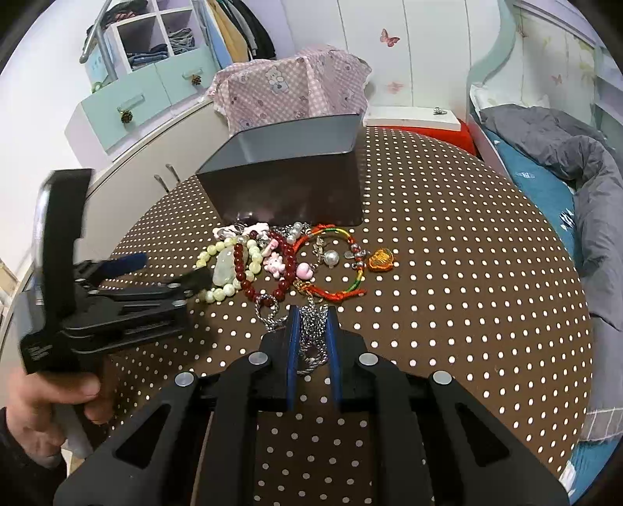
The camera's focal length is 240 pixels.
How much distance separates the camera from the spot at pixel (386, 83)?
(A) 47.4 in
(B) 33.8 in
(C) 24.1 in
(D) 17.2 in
A
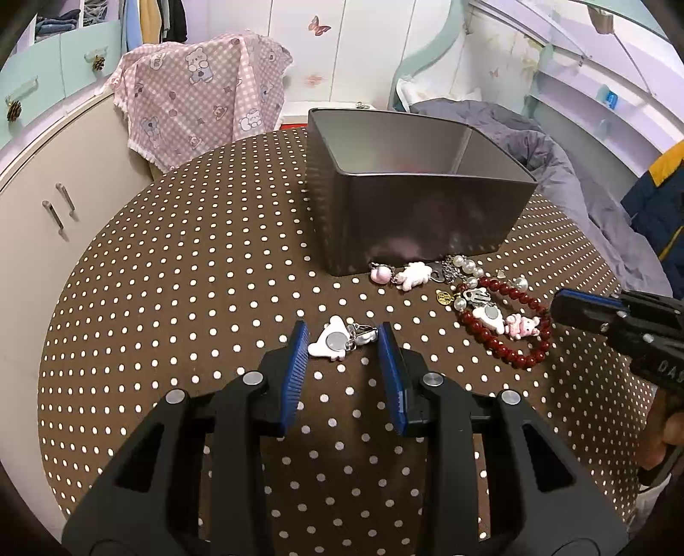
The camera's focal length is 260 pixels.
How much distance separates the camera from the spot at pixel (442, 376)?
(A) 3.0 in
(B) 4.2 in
A
